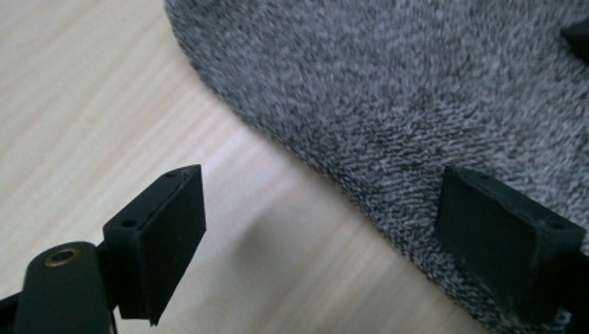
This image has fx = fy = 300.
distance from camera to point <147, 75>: 153 millimetres
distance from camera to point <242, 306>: 110 millimetres
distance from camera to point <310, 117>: 111 millimetres
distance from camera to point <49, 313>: 48 millimetres
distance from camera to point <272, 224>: 119 millimetres
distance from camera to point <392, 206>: 95 millimetres
